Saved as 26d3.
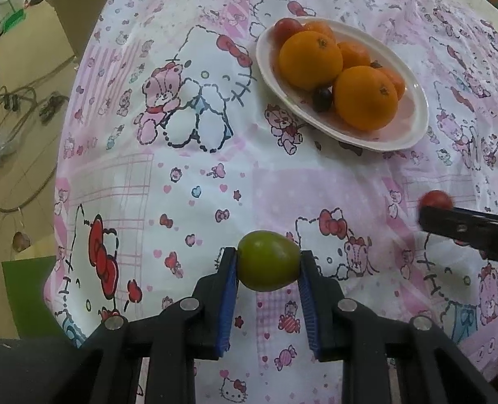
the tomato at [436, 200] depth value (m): 0.146
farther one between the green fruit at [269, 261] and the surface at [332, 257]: surface at [332, 257]
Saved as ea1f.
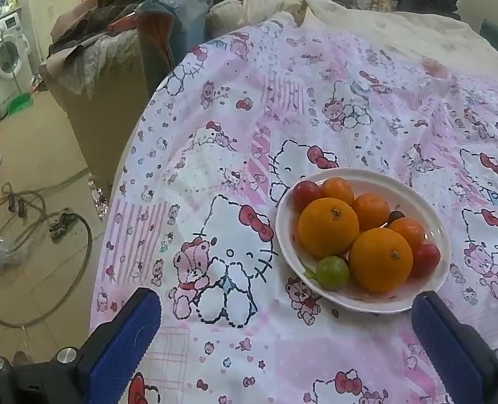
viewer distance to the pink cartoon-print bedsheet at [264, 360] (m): 0.214
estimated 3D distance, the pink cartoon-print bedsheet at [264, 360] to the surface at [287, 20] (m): 0.854
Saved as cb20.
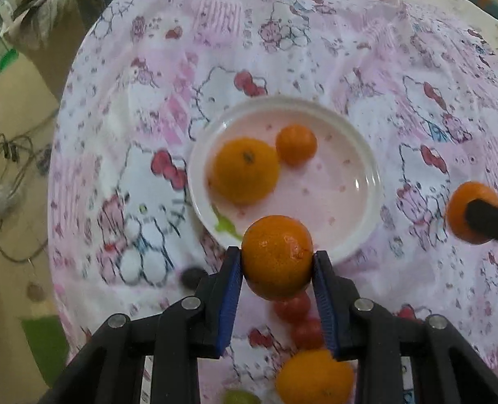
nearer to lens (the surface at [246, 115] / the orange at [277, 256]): orange at [277, 256]
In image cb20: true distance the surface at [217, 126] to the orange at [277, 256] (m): 0.190
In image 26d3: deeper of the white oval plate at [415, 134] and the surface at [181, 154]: white oval plate at [415, 134]
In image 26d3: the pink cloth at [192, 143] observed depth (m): 0.176
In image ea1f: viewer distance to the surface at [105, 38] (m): 0.613
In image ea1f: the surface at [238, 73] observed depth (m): 0.504
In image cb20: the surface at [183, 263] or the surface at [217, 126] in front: surface at [183, 263]
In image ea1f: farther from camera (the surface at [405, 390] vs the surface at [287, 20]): surface at [287, 20]
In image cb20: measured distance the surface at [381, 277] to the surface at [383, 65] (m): 0.349
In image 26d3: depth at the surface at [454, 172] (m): 0.205
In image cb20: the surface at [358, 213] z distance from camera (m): 0.241
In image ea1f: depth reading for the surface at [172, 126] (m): 0.417
